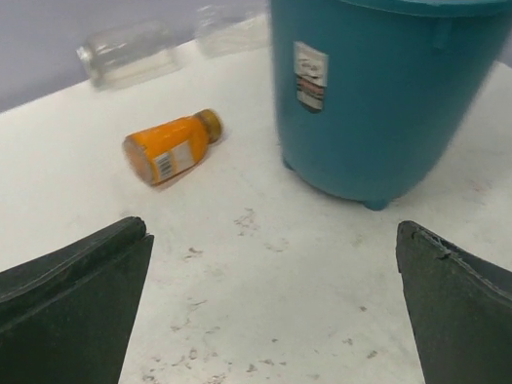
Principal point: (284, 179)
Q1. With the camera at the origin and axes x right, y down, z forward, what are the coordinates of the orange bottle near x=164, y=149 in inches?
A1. (-5.4, -1.4, 18.9)

